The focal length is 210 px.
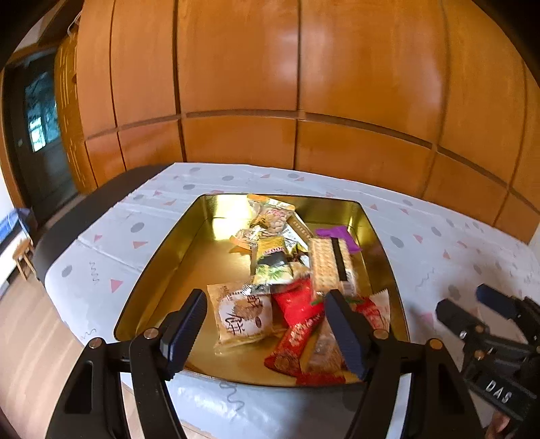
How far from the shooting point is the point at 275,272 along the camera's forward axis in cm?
20.1

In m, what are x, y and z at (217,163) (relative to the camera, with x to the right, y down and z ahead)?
(-0.144, -0.219, 0.592)

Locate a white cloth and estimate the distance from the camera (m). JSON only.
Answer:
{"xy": [101, 270], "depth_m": 0.264}

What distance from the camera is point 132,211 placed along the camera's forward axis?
397mm

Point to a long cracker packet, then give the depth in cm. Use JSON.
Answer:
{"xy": [329, 263], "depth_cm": 21.9}

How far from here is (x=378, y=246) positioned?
23.6 centimetres

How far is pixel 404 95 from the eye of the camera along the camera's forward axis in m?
0.334

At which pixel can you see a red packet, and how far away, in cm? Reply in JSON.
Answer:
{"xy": [298, 327], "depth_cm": 18.8}

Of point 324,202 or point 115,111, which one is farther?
point 115,111

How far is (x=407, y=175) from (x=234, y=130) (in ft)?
1.671

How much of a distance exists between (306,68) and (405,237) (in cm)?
44.9

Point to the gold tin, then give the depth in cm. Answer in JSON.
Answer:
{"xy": [162, 257], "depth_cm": 24.2}

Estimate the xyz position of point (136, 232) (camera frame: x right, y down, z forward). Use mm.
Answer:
(-246, -7, 342)

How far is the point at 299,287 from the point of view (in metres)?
0.218

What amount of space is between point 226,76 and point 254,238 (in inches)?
18.91

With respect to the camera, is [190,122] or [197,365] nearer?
[197,365]

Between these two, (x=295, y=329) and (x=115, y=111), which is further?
(x=115, y=111)

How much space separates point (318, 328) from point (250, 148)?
0.521 meters

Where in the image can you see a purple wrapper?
(339, 233)

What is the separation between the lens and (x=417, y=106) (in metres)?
0.335

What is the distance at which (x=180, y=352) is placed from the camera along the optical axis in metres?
0.070

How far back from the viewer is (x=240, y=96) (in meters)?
0.474

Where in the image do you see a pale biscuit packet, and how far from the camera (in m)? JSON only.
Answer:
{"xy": [241, 312], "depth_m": 0.196}
